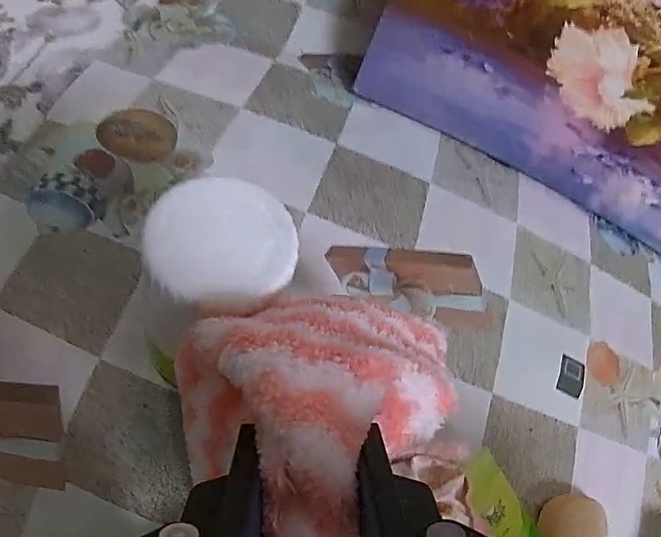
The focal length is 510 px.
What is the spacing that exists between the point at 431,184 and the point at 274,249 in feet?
0.652

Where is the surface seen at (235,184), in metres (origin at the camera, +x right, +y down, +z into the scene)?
(-0.032, -0.028, 0.167)

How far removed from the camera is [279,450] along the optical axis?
9.6cm

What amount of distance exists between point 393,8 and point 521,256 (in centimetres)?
18.5

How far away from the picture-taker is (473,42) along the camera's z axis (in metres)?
0.310

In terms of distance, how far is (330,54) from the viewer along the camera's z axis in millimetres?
375

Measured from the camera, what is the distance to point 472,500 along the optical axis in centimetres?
21.1

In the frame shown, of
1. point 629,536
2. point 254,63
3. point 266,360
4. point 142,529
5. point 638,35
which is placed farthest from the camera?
point 254,63

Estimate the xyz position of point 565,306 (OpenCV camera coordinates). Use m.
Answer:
(0.157, 0.023, 0.312)

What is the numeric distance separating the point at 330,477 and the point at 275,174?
0.234 m

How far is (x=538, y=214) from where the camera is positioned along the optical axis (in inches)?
13.60

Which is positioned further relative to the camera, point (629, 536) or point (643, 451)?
point (643, 451)

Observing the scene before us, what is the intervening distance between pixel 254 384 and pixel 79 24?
36.5cm

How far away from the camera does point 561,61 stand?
30.1cm

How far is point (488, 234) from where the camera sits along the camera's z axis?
1.058 ft

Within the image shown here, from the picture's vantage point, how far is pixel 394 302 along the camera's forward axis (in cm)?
28.1

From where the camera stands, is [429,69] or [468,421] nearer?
[468,421]

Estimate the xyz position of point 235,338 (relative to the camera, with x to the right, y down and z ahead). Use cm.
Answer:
(-2.2, 1.6, 11.3)

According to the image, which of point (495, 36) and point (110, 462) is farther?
point (495, 36)

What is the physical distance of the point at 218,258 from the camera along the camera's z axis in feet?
0.498

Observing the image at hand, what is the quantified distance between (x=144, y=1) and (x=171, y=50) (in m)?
0.077

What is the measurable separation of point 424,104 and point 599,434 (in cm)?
25.1

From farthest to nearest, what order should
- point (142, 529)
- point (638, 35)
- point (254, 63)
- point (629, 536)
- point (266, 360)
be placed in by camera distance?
point (254, 63) > point (638, 35) > point (629, 536) > point (142, 529) > point (266, 360)
